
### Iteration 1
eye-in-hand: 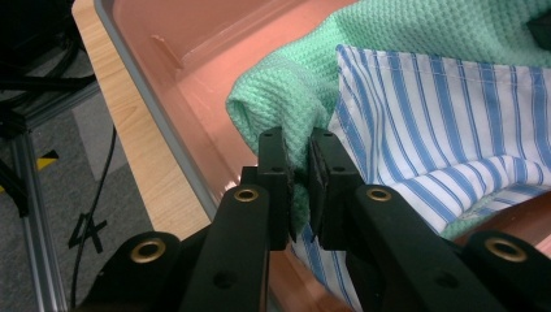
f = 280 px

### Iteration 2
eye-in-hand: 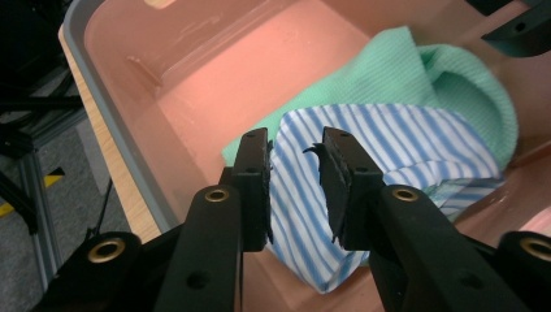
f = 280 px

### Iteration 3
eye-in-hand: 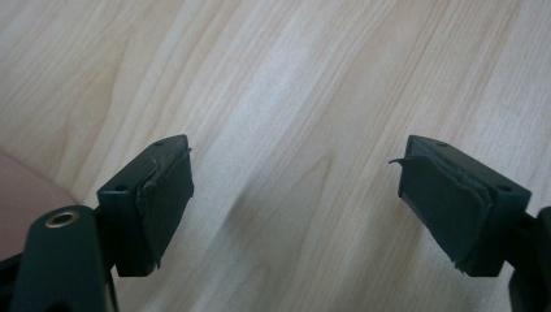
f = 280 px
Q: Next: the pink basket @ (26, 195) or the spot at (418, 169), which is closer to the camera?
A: The spot at (418, 169).
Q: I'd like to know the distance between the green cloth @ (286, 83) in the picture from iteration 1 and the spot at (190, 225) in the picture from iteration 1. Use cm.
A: roughly 14.2 cm
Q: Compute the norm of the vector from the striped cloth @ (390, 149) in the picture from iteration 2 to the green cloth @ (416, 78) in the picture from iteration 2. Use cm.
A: About 5.5 cm, straight-line.
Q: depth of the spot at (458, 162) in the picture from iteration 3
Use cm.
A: Maybe 7.4 cm.
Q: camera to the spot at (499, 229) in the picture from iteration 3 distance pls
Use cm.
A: It's about 6.3 cm away.
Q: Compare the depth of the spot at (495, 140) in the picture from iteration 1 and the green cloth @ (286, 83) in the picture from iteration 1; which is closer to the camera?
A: That would be the green cloth @ (286, 83) in the picture from iteration 1.
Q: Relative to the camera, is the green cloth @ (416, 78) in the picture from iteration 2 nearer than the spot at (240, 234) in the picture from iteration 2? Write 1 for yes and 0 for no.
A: 0
